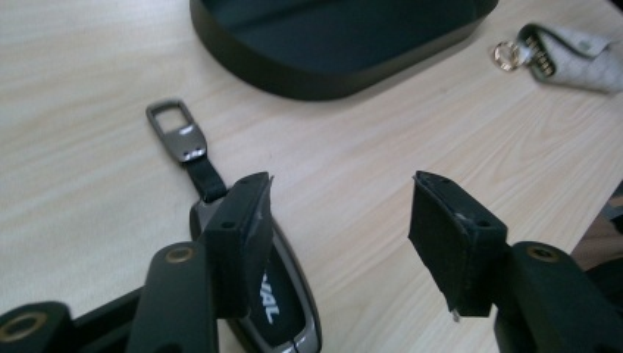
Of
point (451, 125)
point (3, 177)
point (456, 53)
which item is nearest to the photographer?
point (3, 177)

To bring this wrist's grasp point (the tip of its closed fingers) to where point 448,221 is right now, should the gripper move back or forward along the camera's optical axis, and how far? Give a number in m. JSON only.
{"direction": "back", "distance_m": 0.035}

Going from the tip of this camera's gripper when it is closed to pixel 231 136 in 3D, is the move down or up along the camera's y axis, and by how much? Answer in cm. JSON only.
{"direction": "up", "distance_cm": 3.1}

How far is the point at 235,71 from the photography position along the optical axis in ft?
0.66

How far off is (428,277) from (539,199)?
0.410ft

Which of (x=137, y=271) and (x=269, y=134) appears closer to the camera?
(x=137, y=271)

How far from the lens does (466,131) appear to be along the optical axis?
247mm

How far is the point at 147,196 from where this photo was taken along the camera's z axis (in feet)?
0.52

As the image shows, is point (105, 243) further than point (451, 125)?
No

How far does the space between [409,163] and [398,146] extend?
0.01 metres

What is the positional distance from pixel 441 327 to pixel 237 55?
194 mm

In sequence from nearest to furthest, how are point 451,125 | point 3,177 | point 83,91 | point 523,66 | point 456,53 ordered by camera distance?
1. point 3,177
2. point 83,91
3. point 451,125
4. point 456,53
5. point 523,66

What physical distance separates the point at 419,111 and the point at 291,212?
132 millimetres

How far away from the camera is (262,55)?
0.18 m

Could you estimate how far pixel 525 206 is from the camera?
233mm

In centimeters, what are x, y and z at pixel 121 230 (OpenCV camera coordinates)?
(-9.0, 2.5, 15.0)

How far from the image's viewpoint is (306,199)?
18.4cm

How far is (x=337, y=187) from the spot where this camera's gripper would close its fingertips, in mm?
80

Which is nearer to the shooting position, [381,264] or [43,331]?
[43,331]

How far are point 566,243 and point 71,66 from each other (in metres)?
0.34

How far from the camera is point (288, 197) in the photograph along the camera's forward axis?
182mm

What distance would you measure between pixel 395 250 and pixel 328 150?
0.07 metres

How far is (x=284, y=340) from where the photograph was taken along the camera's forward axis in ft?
0.45

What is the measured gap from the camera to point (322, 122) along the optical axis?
211mm

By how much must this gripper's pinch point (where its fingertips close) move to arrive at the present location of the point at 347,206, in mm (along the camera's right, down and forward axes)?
(12, 10, 77)

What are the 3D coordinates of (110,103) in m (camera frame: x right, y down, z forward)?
(-0.110, -0.040, 0.174)

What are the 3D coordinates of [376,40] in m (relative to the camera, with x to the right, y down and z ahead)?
(0.053, -0.111, 0.259)
